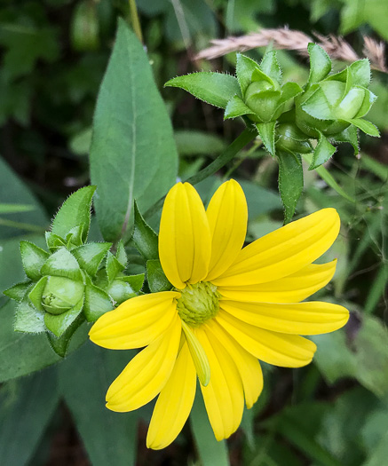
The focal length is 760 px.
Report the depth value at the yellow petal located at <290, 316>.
151 millimeters
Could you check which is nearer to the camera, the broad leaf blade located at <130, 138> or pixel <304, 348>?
Pixel <304, 348>
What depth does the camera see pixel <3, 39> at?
245 millimeters
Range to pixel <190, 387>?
151 millimeters
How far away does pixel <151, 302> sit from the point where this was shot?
140 millimeters
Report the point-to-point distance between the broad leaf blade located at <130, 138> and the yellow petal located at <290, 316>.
67 millimeters
